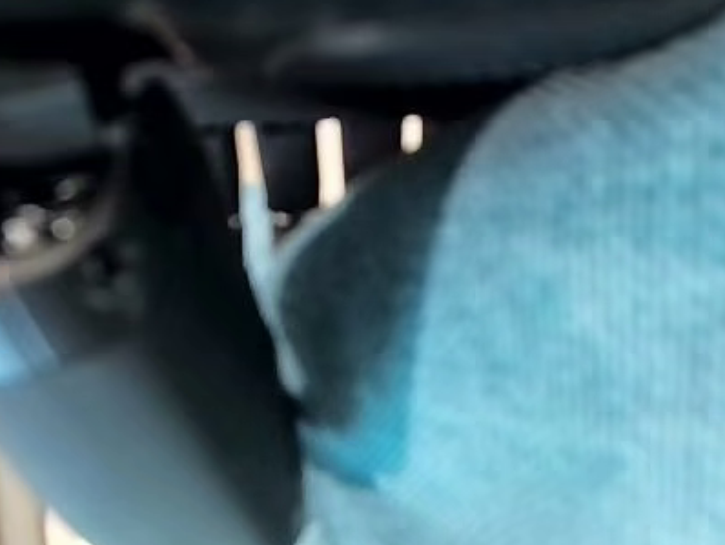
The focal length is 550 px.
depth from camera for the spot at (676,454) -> About 7 cm
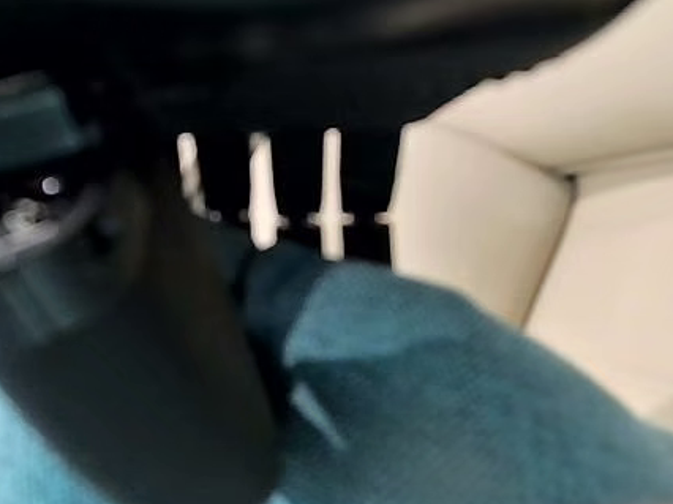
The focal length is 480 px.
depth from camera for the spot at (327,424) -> About 10 cm
